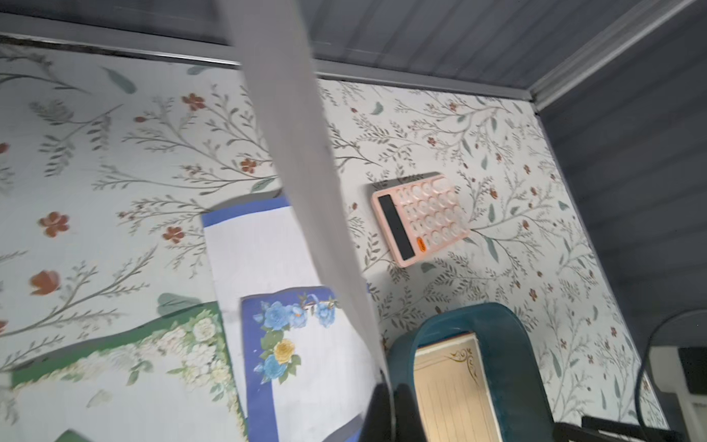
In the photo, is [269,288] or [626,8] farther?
[626,8]

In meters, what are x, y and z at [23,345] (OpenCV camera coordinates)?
(-0.208, 0.073, 0.247)

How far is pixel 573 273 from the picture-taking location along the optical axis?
21.21 inches

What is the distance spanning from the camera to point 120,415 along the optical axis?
0.836ft

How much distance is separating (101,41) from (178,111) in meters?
0.088

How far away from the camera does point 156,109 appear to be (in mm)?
327

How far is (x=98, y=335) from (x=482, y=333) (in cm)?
35.6

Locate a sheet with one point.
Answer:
(293, 139)

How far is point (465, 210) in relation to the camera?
0.469m

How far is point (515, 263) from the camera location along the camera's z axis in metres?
0.481

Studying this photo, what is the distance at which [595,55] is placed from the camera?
1.961ft

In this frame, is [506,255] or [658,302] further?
[658,302]

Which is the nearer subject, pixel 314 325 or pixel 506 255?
pixel 314 325

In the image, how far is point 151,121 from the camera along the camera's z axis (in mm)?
323

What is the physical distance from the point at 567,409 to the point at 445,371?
8.44 inches

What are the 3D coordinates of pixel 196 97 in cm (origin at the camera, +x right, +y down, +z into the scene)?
(-15.0, -11.3, 34.7)

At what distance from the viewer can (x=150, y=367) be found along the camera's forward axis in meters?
0.270

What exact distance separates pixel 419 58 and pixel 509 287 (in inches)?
13.67
